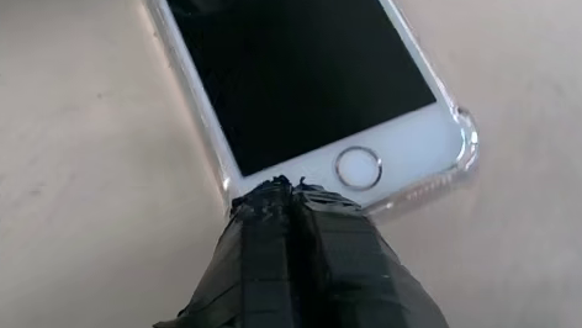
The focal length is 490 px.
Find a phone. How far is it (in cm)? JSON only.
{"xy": [370, 107], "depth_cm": 11.2}
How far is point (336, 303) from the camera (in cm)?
6.1
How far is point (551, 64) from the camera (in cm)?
11.7
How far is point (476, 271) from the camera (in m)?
0.10
